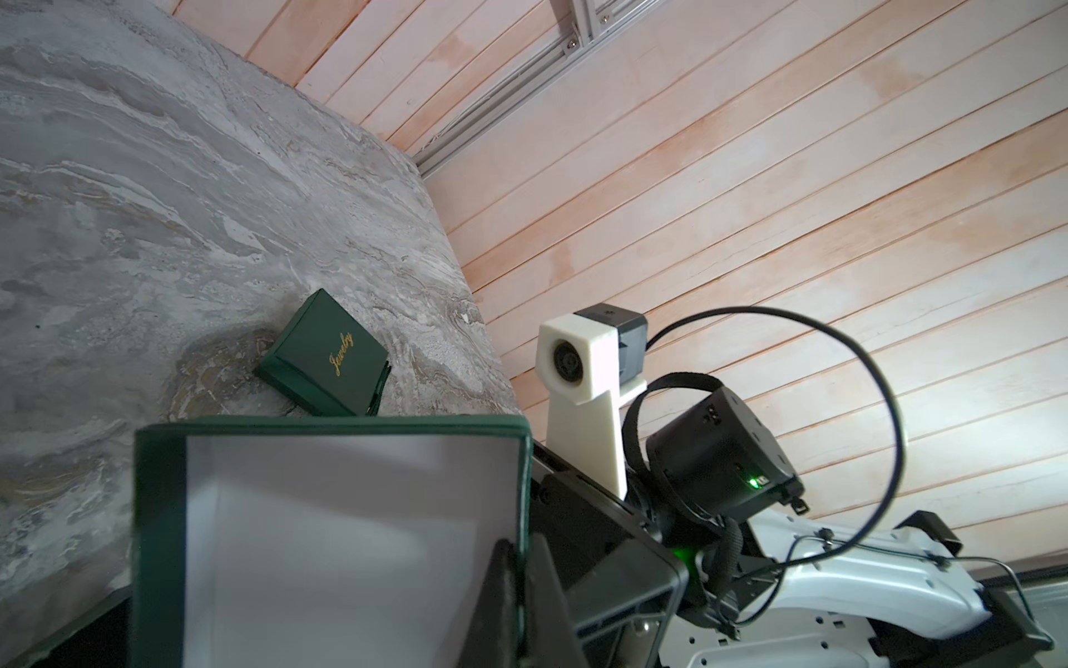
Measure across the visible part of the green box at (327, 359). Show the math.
True span ≈ 9.5 cm
Opposite edges: (285, 328), (380, 398)
Apparent span = sqrt((380 - 285)^2 + (398 - 328)^2) = 118 px
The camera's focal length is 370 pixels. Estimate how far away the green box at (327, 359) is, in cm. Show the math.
Distance from the camera = focal length * true span / apparent span = 370 * 9.5 / 118 = 29.8 cm
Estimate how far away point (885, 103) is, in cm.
55.8
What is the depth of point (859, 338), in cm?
59.8
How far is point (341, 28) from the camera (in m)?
0.442
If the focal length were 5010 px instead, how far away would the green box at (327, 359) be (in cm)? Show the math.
Distance from the camera = focal length * true span / apparent span = 5010 * 9.5 / 118 = 403.3 cm
